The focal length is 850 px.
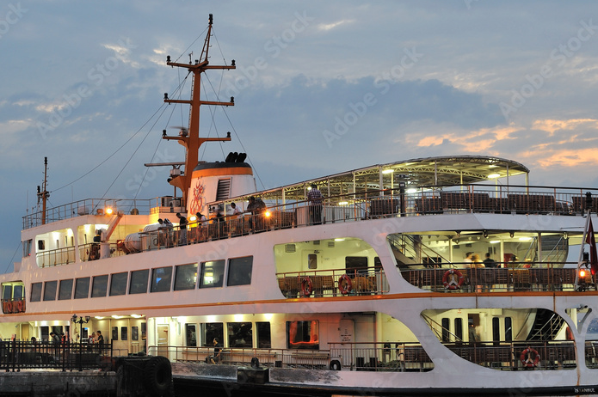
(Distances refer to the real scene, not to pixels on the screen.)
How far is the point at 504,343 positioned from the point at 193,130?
23808 millimetres

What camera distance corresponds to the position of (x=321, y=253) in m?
29.4

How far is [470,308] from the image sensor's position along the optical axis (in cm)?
2331

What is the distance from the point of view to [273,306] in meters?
28.3

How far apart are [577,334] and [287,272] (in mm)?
9886

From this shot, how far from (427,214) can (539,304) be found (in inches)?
159

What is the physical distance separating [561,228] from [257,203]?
37.4 ft

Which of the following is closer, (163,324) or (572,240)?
(572,240)

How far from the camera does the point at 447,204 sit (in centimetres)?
2440

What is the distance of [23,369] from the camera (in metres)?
31.3

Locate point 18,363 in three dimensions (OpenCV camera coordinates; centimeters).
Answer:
(-1018, 601, 3097)

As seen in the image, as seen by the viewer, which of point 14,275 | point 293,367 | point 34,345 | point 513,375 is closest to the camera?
point 513,375

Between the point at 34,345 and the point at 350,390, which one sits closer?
the point at 350,390

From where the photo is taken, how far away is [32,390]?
29650 mm

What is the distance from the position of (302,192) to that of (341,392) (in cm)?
1019

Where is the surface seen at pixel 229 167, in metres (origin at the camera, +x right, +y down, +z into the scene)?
(-3.03, -1.36, 37.33)

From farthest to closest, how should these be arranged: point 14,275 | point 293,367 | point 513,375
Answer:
point 14,275
point 293,367
point 513,375

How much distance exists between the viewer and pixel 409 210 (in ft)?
82.2

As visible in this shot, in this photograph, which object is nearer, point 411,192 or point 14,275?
point 411,192

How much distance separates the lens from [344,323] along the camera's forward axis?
89.8ft

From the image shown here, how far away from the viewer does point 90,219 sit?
4211 cm

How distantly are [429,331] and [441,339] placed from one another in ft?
7.37

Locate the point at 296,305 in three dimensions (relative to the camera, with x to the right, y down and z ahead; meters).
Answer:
(-0.08, 3.43, 27.27)
